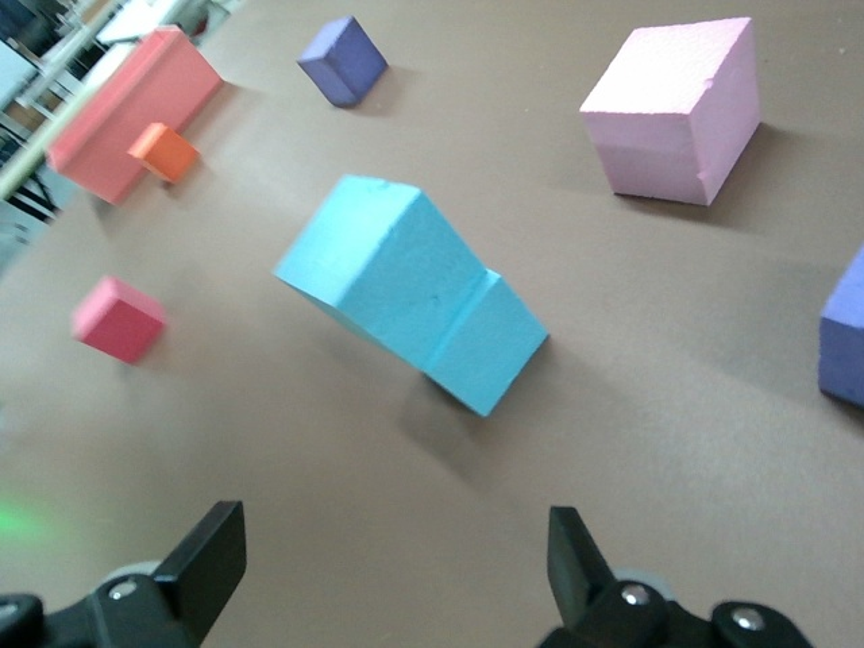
TCP correction for the blue block near (375, 259) (inches; positive means right and up): (-0.5, 3.2)
